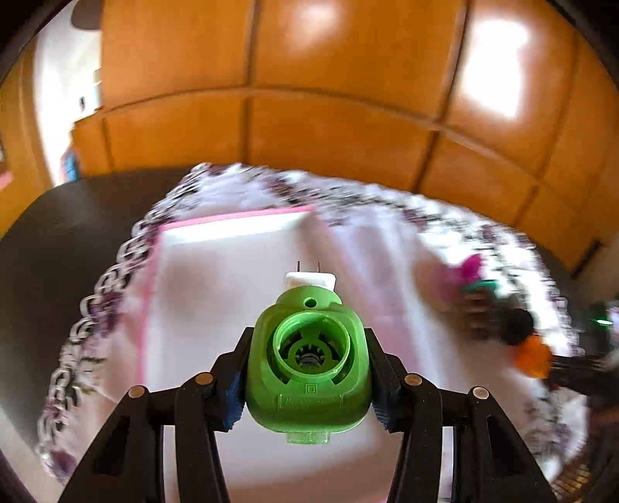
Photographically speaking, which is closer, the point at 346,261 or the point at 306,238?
the point at 346,261

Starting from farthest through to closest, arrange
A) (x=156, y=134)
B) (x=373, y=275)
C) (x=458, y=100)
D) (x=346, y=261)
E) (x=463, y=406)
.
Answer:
(x=156, y=134), (x=458, y=100), (x=373, y=275), (x=346, y=261), (x=463, y=406)

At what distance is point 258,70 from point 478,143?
1.557ft

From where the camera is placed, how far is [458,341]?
21.6 cm

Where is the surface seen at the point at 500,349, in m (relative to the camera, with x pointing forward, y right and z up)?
(0.213, 0.241, -0.099)

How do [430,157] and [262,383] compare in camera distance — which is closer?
[262,383]

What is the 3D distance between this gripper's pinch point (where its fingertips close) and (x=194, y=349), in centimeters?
11.0

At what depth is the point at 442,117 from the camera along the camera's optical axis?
346 mm

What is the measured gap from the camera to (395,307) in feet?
0.773

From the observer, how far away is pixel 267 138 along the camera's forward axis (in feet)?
1.353

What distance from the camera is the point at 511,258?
35.5 cm

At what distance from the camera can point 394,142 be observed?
0.405 meters

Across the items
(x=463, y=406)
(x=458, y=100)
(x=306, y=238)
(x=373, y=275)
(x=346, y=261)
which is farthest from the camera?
(x=458, y=100)

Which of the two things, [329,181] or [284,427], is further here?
[329,181]

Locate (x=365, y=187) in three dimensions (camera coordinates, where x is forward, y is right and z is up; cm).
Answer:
(41.6, 10.8, 15.6)

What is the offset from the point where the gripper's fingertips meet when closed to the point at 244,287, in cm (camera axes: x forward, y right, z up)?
(9.5, -6.1, 1.8)

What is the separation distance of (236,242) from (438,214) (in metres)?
0.362

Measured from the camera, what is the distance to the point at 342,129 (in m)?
0.394

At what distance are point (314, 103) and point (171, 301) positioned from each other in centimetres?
39.6

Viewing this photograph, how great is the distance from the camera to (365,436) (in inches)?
5.68

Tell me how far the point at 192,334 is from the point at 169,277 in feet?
0.246

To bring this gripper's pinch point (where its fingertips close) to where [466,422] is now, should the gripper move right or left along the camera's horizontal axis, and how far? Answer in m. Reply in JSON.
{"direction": "right", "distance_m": 0.052}

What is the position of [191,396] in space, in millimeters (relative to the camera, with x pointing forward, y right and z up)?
(62, -37, -40)

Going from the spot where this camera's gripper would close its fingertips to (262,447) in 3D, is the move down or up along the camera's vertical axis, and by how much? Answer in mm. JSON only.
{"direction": "down", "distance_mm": 90}

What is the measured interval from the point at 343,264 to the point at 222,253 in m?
0.132

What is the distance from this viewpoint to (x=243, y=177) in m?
0.377

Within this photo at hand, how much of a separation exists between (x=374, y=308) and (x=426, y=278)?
0.098 meters
